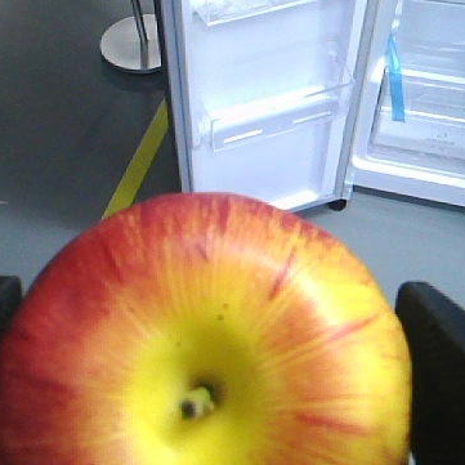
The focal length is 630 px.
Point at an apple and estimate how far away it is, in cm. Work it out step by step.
Pixel: (204, 347)
Edge pixels: (0, 344), (406, 344)
Size in pixels = 406 - 0 = 406 px
Actual size ≈ 6.3 cm
Distance = focal length * actual size / size in pixels = 630 * 6.3 / 406 = 9.8 cm
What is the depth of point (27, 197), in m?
1.606
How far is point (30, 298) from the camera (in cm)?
10.1
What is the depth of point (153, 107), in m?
1.802
